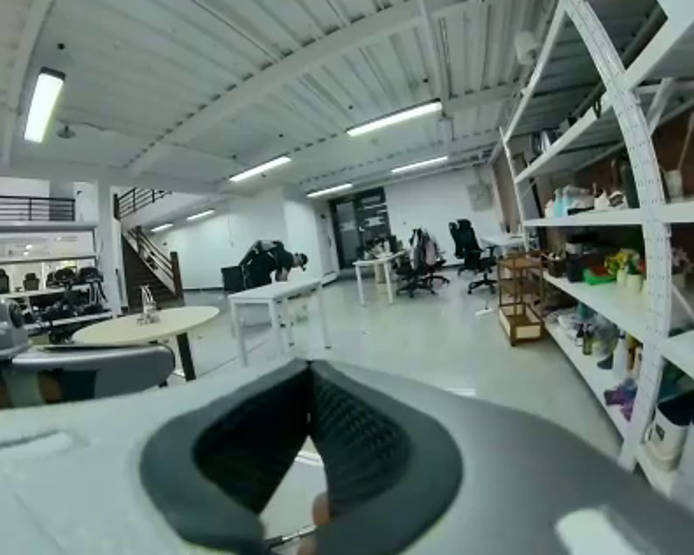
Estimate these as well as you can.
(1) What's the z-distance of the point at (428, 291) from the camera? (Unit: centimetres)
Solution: 483.8 cm.
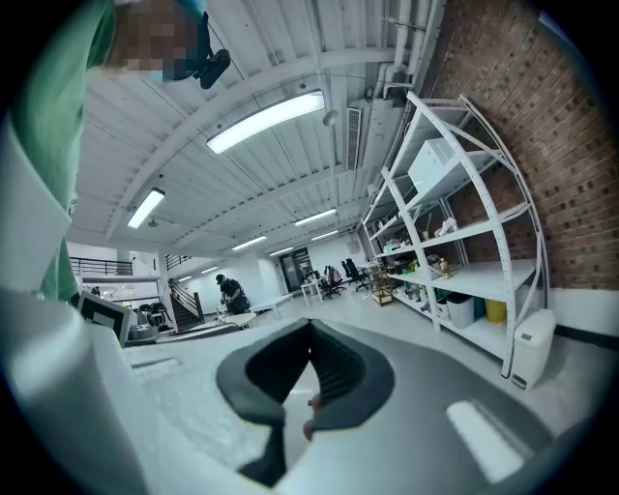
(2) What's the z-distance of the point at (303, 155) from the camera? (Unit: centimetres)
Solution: 214.9 cm.
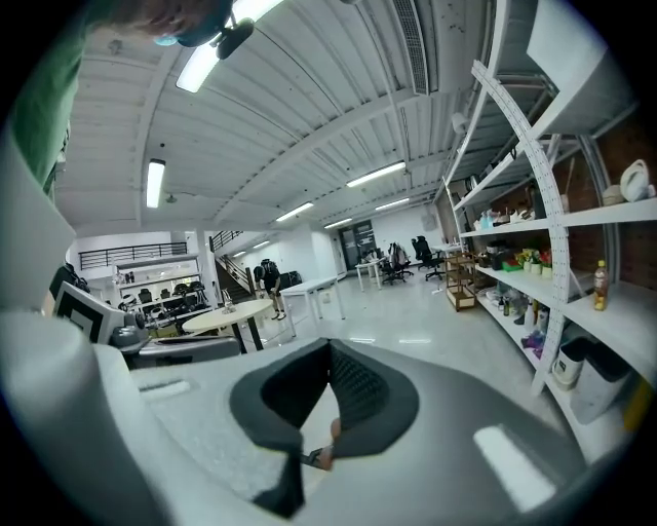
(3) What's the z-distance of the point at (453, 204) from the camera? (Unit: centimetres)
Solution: 194.8 cm.
